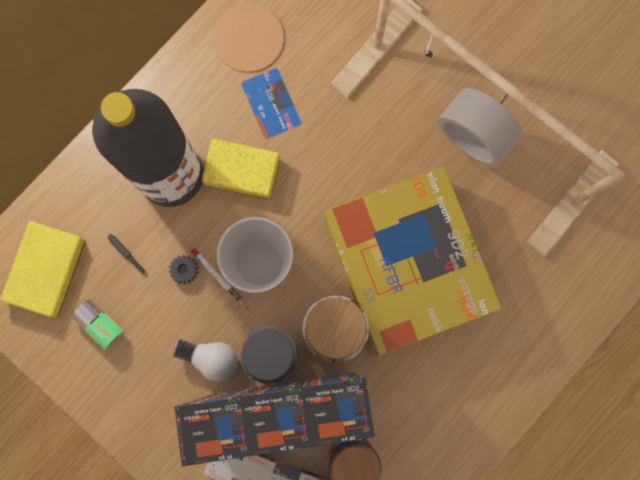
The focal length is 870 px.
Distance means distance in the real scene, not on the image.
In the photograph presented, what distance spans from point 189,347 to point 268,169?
9.75 inches

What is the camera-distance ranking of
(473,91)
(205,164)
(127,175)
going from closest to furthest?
(127,175) < (473,91) < (205,164)

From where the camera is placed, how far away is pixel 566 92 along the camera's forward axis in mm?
1170

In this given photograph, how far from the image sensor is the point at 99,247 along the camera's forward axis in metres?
1.140

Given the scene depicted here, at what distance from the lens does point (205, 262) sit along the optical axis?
44.51 inches

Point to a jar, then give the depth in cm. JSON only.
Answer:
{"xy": [335, 329], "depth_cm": 100.0}

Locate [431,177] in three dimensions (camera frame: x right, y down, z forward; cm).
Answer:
(14.0, -7.8, 109.0)

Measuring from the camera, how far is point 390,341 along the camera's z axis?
3.485 feet

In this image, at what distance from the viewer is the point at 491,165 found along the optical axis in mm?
1089

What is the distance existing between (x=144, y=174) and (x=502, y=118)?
16.73 inches

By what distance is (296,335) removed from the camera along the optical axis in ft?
3.691

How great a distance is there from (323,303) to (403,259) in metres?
0.132

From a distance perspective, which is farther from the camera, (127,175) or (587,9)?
(587,9)

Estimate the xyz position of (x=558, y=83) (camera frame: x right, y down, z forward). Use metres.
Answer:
(0.321, -0.211, 1.171)

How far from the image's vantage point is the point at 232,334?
44.29 inches

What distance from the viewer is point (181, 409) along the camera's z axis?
81.2 cm

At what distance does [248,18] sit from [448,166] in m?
0.337

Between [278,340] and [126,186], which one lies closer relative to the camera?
[278,340]
